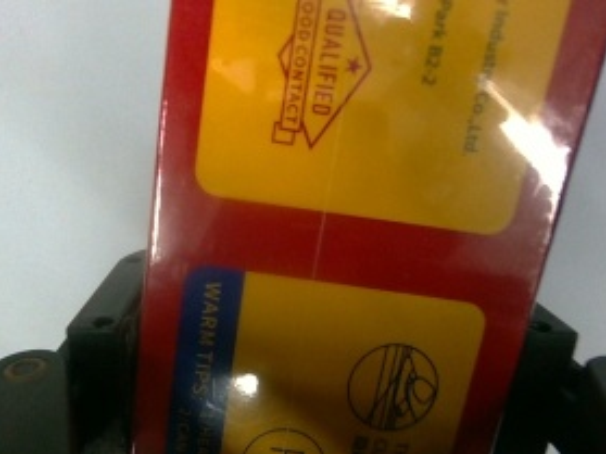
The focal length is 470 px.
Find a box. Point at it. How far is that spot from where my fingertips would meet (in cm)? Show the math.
Where the fingertips would meet: at (286, 287), depth ≈ 11.2 cm
Box: at (372, 120), depth ≈ 5.4 cm
Forward = object depth - fingertip depth = 5.4 - 11.2 = -5.8 cm
Right of the fingertips ≈ 0.5 cm
Down from the fingertips ≈ -2.2 cm
Straight-line distance = √(forward² + right² + down²) = √((-5.8)² + 0.5² + (-2.2)²) = 6.2 cm
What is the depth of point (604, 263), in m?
0.12
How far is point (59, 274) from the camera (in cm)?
12.3
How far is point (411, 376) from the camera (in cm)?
6.0
